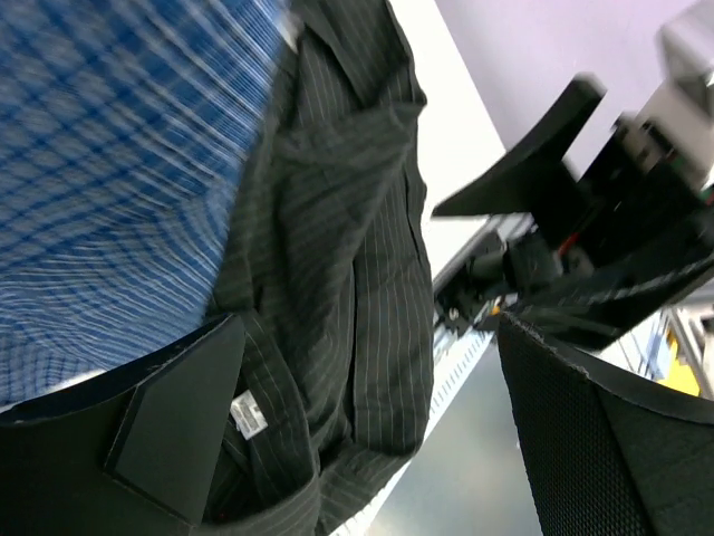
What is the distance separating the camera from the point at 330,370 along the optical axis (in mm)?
368

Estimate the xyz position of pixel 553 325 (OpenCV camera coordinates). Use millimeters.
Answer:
(108, 32, 246)

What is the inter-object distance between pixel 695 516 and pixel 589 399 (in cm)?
2.6

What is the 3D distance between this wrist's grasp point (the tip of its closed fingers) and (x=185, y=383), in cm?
6.3

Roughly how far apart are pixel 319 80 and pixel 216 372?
1.344ft

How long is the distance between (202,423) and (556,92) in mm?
780

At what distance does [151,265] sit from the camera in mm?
148

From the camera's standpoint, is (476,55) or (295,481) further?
(476,55)

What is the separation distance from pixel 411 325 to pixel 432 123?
1.094ft

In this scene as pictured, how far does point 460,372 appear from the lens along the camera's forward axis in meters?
0.57

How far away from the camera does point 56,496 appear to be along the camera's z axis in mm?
65

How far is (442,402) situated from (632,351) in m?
0.65

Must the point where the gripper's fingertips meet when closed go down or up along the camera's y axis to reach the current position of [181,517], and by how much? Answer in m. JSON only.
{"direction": "down", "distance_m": 0.040}

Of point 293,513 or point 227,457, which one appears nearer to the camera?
point 293,513

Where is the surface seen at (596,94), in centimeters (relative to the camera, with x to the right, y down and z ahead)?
(12.9, -9.6, 23.8)

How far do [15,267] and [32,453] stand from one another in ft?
0.34

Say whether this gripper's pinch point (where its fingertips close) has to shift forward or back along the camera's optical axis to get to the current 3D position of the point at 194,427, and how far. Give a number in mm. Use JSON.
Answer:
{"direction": "back", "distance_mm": 40}

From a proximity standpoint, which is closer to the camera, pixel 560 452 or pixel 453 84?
pixel 560 452

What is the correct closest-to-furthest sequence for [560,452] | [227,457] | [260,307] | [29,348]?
[560,452] < [29,348] < [227,457] < [260,307]

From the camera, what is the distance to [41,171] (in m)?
0.10

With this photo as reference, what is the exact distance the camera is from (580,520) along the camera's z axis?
0.09m

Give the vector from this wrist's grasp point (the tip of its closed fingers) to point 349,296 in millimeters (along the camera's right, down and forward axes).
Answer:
(-13, 7, 263)

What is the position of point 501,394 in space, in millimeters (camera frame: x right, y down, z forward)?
(197, 179, 616)

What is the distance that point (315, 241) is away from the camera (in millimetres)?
397

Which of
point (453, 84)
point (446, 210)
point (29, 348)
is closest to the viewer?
point (29, 348)

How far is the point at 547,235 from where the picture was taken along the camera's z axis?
0.30 metres

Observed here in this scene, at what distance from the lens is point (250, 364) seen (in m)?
0.36
